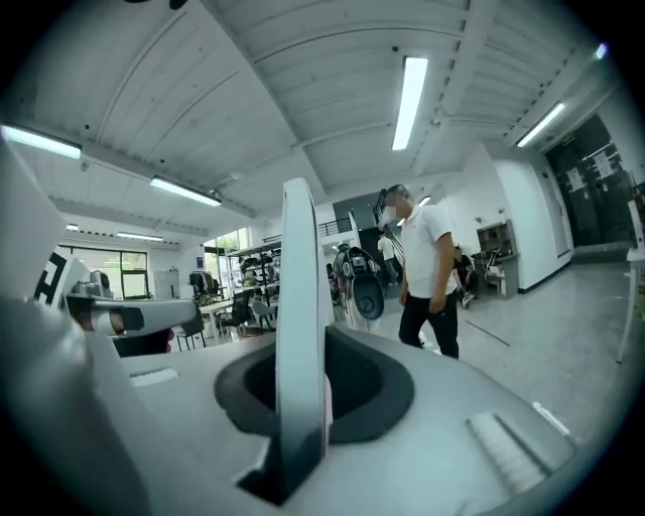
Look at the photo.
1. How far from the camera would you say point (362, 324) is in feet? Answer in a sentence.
In this image, the depth of point (362, 324) is roughly 4.7 feet.
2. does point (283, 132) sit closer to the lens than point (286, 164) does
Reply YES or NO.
YES
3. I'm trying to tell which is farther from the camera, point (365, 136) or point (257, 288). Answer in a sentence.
Of point (365, 136) and point (257, 288), the camera is farther from point (257, 288).
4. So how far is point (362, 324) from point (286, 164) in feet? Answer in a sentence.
The vector from point (362, 324) to point (286, 164) has a length of 8.1 feet.
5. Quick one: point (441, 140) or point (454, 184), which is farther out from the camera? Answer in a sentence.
Depth comparison of point (454, 184) and point (441, 140): the farther is point (454, 184).
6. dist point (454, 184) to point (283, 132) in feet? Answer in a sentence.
The straight-line distance between point (454, 184) and point (283, 132) is 12.0 feet.
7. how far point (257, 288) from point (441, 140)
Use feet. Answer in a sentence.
The straight-line distance between point (257, 288) and point (441, 140) is 14.2 feet.
